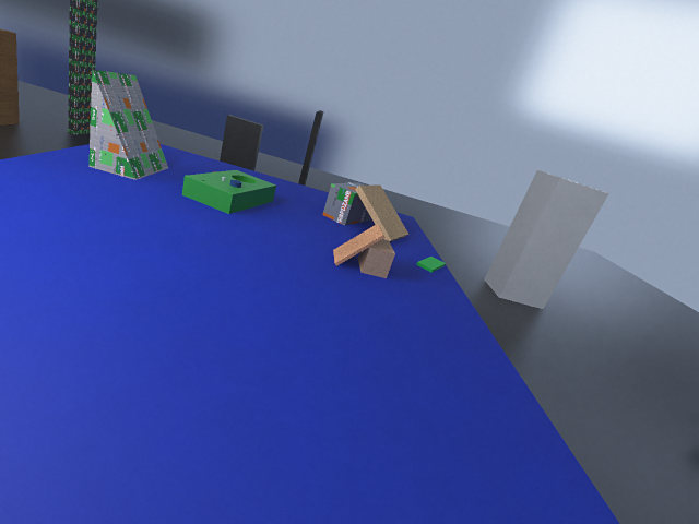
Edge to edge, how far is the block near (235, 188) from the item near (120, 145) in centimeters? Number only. 8
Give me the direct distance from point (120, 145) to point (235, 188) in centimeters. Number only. 20
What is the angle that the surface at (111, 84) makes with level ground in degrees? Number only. 63
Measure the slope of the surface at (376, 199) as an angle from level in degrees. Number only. 37
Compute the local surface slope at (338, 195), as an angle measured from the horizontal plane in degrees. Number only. 90
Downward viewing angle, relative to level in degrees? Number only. 22
